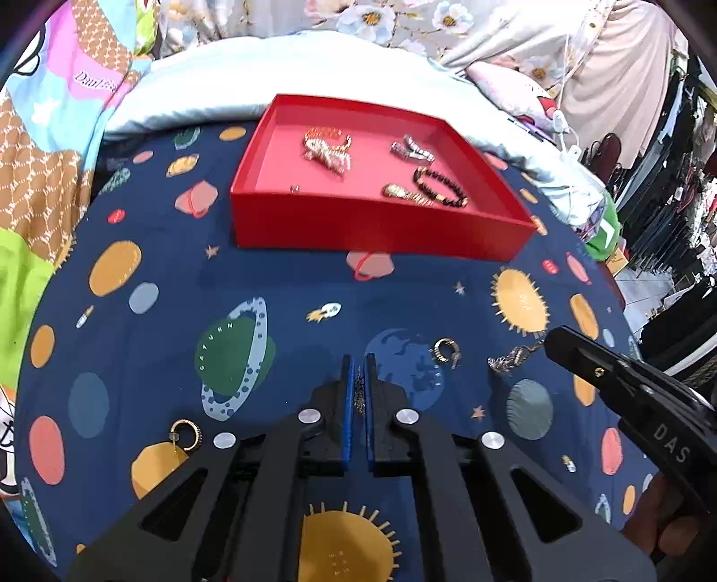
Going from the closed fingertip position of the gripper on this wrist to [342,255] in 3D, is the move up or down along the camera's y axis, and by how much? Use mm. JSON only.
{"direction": "up", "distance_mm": 60}

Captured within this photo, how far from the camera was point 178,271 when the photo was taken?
16.1 cm

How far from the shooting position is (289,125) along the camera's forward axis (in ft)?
1.018

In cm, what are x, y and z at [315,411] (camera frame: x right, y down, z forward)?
(-1.4, 3.8, 8.1)

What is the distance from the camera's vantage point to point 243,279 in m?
0.169

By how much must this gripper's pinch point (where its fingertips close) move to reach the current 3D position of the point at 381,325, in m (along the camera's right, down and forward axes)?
(0.014, -0.013, 0.041)

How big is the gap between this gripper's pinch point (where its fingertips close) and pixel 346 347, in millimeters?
28

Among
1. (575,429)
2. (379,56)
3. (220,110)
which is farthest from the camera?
(379,56)

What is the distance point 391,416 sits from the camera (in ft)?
0.263

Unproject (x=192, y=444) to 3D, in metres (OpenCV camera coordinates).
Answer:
(-0.085, 0.079, 0.106)

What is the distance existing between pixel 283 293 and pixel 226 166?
0.173m

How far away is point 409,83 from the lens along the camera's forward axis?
542 millimetres

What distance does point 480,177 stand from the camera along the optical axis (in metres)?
0.272

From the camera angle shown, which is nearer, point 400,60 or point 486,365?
point 486,365

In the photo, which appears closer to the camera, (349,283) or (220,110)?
(349,283)

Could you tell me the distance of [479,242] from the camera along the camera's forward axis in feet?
0.681

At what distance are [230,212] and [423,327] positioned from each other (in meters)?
0.174

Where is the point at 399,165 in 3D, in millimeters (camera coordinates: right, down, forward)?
(48, -149, 300)

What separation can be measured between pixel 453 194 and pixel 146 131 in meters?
0.419

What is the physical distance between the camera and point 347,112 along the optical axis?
311mm

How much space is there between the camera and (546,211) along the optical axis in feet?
1.144

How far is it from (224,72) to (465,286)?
55.7cm

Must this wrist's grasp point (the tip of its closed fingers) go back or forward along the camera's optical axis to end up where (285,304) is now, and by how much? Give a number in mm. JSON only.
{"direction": "forward", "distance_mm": 34}

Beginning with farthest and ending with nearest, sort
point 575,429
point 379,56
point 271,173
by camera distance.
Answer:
1. point 379,56
2. point 271,173
3. point 575,429

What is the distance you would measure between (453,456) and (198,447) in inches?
4.81

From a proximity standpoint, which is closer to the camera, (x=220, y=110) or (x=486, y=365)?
(x=486, y=365)

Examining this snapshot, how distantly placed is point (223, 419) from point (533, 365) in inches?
8.45
